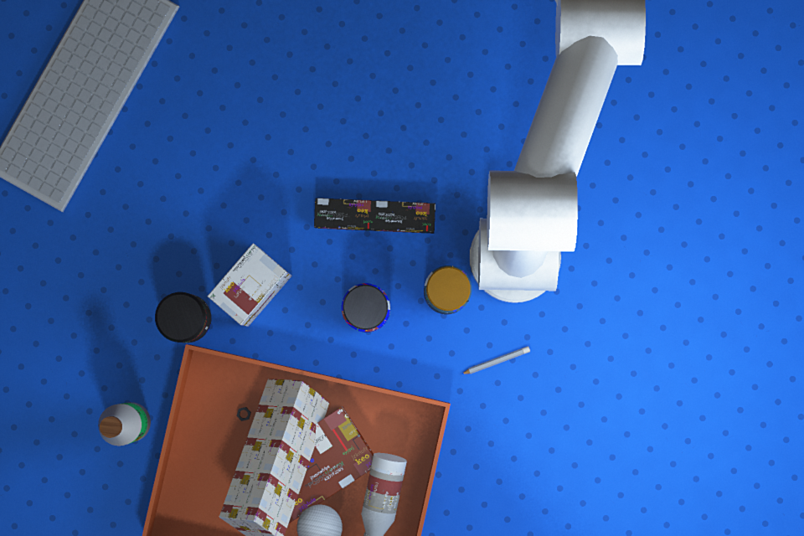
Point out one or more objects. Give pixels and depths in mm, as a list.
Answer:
- pencil (497, 360): 3274 mm
- jar (447, 290): 3135 mm

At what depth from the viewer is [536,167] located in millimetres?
2842

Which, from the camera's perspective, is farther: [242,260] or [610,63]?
[242,260]

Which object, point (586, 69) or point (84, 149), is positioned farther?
point (84, 149)

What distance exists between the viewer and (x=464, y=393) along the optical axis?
3281 millimetres

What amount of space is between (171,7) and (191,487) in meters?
0.724

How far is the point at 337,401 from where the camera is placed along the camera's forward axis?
3.277 metres

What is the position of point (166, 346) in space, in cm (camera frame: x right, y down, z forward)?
(-35.6, 11.8, 328.4)

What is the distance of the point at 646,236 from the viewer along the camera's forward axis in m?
3.290

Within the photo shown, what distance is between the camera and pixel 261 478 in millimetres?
3133

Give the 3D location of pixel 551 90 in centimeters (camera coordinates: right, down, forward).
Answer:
(19.8, -23.6, 288.7)

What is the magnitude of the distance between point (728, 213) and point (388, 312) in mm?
545

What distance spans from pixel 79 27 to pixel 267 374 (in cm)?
59.7

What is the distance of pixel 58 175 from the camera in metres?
3.280

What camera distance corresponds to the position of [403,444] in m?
3.274

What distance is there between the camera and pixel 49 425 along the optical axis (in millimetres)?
3279

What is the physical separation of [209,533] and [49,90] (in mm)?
709
